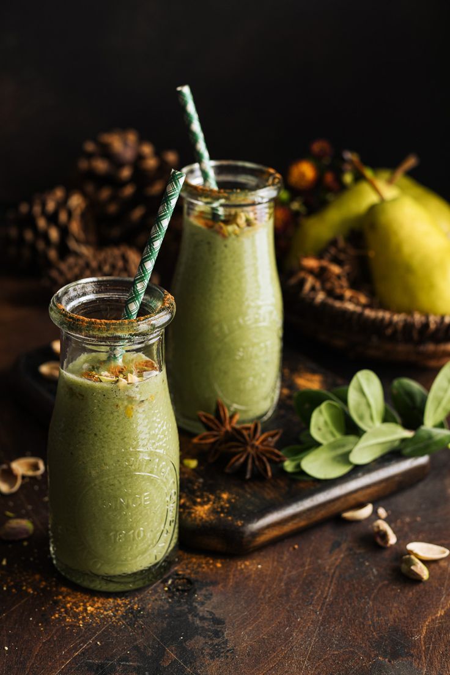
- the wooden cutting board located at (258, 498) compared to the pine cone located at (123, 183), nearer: the wooden cutting board
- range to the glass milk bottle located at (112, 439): 55 cm
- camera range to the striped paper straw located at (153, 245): 54 cm
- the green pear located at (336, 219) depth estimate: 84 cm
